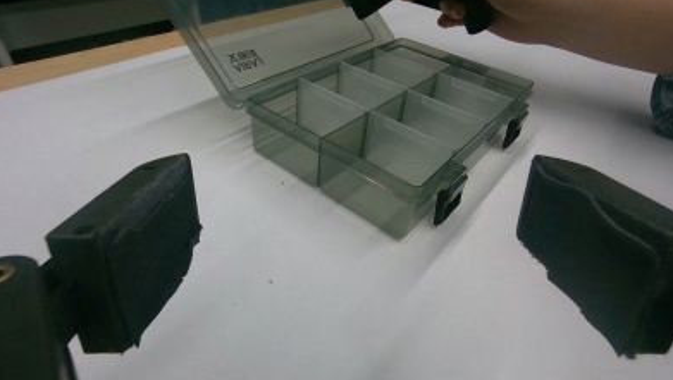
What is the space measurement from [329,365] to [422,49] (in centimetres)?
30.1

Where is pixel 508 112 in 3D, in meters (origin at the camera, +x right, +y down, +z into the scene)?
(0.125, -0.056, 0.272)

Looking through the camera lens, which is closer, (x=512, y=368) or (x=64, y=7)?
(x=512, y=368)

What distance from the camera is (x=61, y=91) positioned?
0.307 metres

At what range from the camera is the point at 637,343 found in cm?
6.5

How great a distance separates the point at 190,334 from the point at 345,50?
9.77 inches

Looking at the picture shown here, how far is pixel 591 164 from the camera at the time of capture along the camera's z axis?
0.987ft

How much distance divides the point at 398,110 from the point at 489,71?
0.110 meters

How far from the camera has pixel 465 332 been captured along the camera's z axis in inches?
6.89

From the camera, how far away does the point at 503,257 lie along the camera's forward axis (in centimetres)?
21.4

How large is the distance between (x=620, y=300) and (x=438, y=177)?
5.29 inches

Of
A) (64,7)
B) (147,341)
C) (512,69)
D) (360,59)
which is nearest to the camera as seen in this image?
(147,341)

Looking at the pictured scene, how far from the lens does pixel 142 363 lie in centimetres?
15.0

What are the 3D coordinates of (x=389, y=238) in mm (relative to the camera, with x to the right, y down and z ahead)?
(31, 28, 217)

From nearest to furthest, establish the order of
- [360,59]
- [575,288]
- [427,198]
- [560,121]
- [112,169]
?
[575,288], [427,198], [112,169], [360,59], [560,121]

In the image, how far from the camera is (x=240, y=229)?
0.694 ft

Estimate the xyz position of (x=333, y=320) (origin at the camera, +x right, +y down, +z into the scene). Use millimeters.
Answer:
(-2, 61, 174)

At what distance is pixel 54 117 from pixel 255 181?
172 millimetres

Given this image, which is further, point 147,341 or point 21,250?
point 21,250

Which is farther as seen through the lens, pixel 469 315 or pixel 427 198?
pixel 427 198

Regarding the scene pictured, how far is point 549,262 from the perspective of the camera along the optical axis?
84 mm

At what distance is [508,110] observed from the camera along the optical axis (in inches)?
10.63

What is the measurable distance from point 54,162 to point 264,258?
161mm
